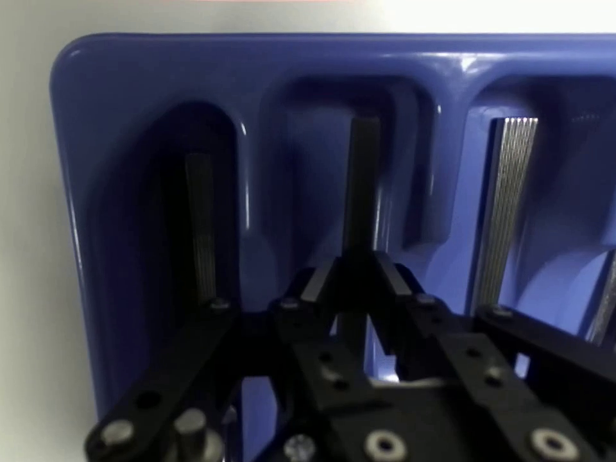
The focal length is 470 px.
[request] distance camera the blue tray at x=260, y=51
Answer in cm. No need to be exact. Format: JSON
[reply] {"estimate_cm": 16}
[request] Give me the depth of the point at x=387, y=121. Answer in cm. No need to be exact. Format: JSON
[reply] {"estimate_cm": 19}
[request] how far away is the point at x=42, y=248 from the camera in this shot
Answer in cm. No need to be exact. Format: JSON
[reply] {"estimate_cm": 23}
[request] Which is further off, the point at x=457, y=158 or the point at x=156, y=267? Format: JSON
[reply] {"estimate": "point at x=156, y=267"}
